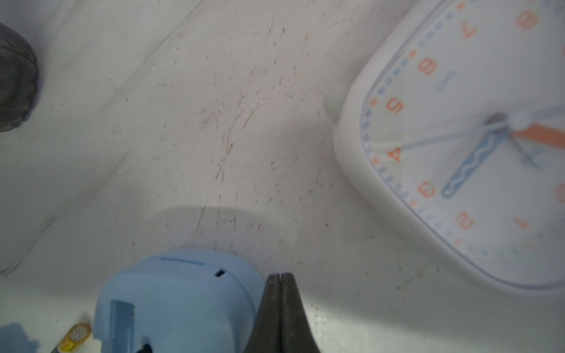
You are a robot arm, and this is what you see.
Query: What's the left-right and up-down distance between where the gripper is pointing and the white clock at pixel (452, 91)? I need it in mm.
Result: 60 mm right; 80 mm up
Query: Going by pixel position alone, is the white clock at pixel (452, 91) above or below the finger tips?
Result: above
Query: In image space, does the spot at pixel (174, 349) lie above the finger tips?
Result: no
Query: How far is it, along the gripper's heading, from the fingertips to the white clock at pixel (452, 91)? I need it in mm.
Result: approximately 12 mm
